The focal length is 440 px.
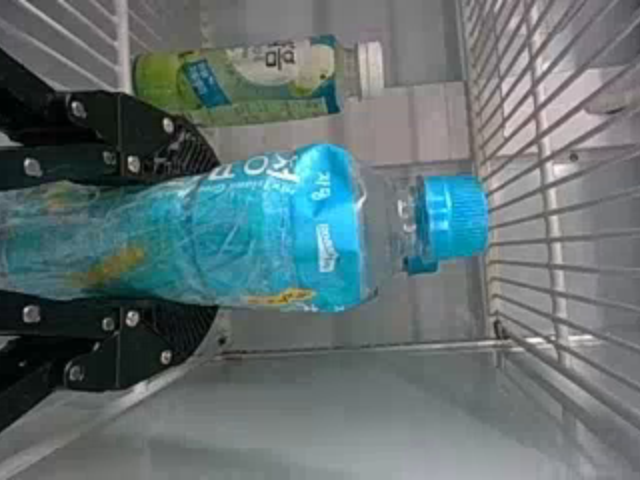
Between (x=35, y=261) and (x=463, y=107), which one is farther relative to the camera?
(x=463, y=107)

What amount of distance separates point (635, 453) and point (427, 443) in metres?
0.091

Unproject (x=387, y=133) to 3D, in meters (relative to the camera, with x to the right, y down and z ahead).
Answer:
(0.072, -0.114, 0.459)

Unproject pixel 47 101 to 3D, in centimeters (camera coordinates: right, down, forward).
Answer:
(-6.8, -3.5, 11.5)

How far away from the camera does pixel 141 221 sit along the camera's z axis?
0.145 meters

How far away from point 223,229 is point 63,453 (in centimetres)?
18.2

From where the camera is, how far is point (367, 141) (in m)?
0.462

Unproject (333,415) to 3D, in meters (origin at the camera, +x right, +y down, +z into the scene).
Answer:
(0.008, 0.106, 0.264)

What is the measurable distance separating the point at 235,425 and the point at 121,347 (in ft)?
0.501

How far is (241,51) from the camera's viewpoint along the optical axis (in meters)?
0.303

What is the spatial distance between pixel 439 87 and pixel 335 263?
14.86 inches

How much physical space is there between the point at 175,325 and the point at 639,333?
1.466ft

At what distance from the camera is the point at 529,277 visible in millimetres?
430

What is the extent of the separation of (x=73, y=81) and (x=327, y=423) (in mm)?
250

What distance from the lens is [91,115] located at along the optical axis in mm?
123

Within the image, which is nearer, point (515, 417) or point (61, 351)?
point (61, 351)

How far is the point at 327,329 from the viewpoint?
0.464 metres

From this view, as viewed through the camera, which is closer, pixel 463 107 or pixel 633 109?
pixel 633 109

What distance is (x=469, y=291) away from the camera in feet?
1.469

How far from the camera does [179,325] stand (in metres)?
0.155

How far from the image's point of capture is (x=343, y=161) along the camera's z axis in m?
0.143

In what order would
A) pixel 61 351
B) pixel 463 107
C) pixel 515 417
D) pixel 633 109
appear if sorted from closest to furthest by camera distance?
1. pixel 61 351
2. pixel 633 109
3. pixel 515 417
4. pixel 463 107

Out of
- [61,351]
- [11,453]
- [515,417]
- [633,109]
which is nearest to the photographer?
[61,351]
